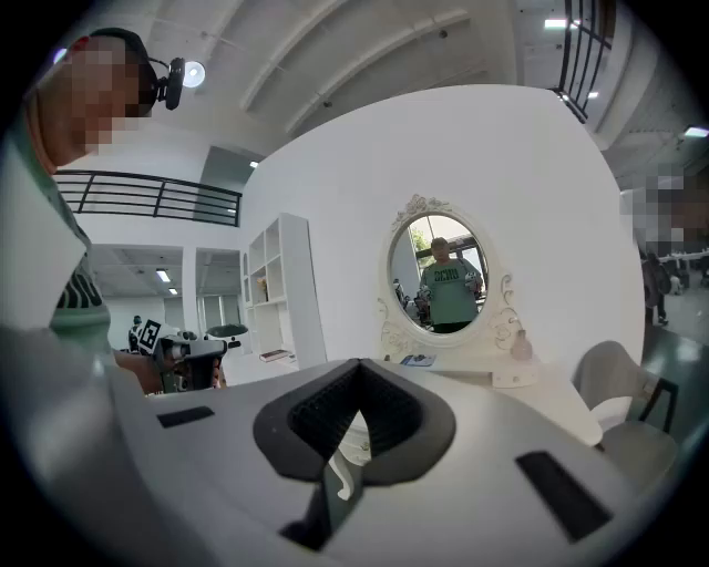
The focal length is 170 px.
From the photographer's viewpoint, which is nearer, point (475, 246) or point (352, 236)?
point (475, 246)

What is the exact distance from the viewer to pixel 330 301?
1.180m

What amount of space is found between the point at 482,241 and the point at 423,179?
427 mm

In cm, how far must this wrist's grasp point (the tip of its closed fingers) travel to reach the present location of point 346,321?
100.9

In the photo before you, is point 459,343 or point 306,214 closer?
point 459,343

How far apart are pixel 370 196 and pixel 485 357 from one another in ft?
3.374

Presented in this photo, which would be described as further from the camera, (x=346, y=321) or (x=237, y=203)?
(x=237, y=203)

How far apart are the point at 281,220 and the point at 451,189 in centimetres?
112.4

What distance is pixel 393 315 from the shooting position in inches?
32.90

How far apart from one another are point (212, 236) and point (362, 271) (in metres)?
3.056

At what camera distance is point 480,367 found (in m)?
0.505

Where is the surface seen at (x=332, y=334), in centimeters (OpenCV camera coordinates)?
(-17.7, 40.4, 116.6)

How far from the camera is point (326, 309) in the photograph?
47.56 inches

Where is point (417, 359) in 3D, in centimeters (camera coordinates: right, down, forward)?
(28.3, 38.2, 72.5)

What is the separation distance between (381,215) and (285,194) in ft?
4.339

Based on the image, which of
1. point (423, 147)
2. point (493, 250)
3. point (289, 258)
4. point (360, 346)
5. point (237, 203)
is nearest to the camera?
point (493, 250)

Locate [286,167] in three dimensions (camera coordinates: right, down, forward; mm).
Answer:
(-851, -1336, 1700)

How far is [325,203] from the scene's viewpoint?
1.225 meters

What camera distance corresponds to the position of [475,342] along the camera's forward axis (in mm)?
600

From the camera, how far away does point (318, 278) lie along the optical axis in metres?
1.264

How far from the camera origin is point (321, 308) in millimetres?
1242

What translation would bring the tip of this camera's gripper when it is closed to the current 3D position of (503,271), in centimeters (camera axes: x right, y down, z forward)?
(58.3, -8.2, 43.0)

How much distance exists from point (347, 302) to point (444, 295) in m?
0.595

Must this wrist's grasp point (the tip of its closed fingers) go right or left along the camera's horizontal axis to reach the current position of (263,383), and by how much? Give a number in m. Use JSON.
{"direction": "left", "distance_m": 0.039}

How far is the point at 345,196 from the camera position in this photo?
109.1cm

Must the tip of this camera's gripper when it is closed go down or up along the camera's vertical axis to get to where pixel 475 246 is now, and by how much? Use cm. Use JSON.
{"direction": "up", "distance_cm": 19.6}

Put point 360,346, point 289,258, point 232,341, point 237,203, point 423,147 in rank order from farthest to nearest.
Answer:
point 237,203
point 232,341
point 289,258
point 360,346
point 423,147
